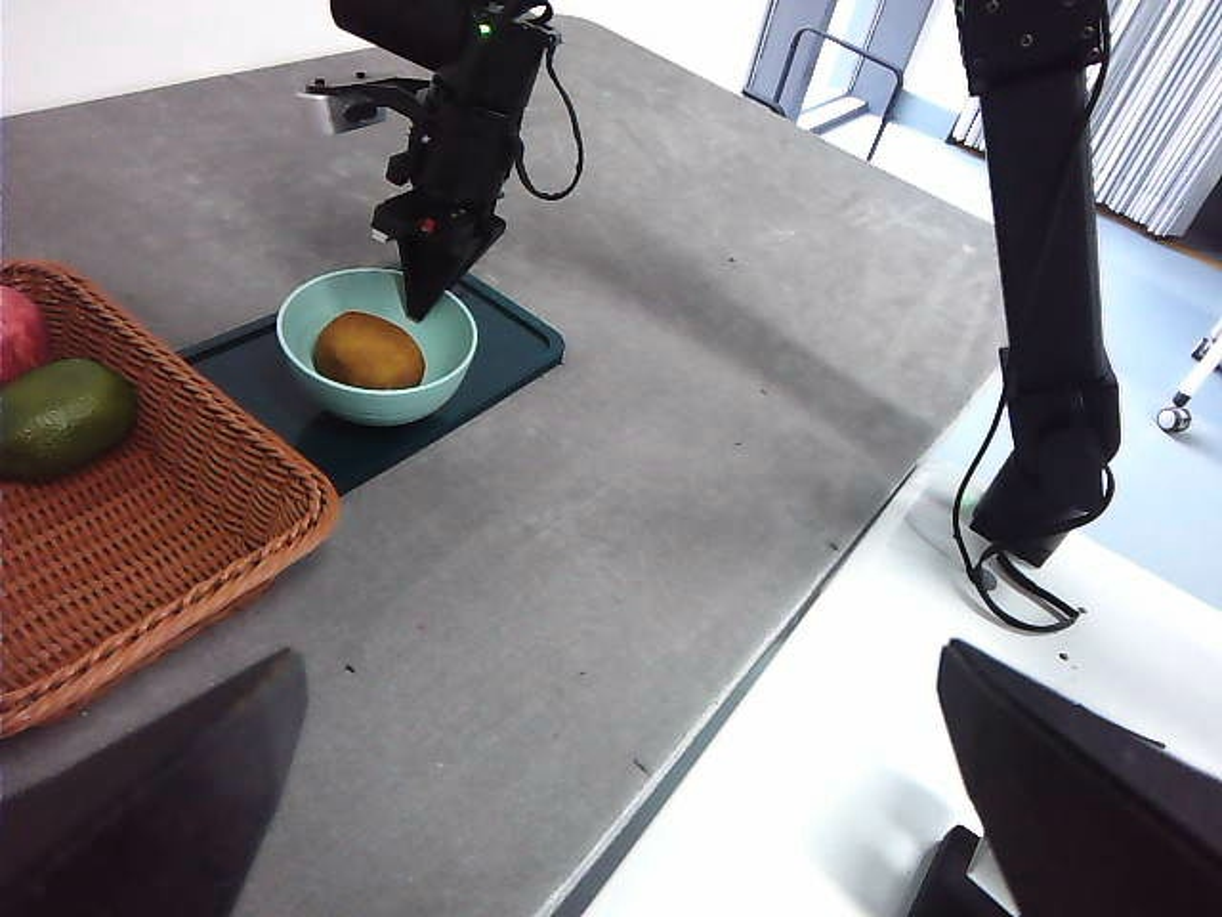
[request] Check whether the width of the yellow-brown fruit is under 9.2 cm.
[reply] yes
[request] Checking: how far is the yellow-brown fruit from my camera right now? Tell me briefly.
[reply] That's 55.6 cm.
